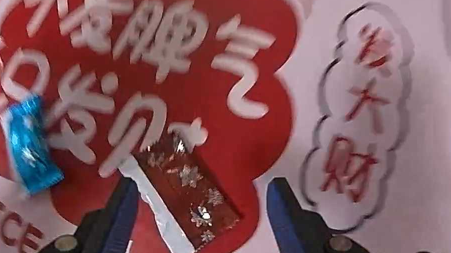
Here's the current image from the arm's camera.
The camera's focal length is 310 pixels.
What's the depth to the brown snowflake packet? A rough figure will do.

8 inches

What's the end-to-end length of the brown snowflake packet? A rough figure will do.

3 inches

